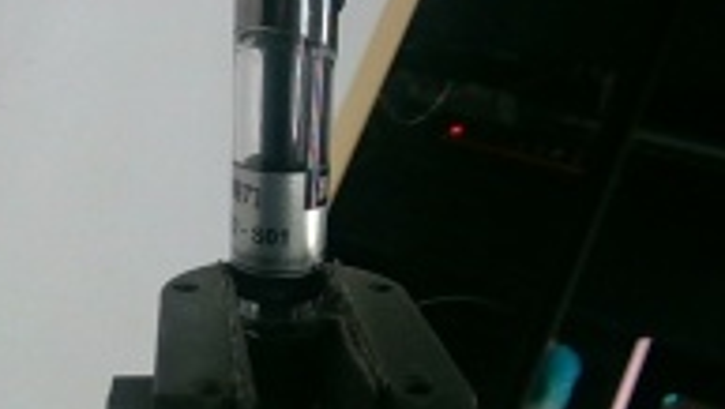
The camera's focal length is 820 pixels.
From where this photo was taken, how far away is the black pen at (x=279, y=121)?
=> 8.3 cm
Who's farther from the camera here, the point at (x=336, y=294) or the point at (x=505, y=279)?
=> the point at (x=505, y=279)
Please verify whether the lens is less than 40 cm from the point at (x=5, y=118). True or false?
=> true
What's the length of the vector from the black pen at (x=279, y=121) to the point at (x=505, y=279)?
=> 174.5 cm
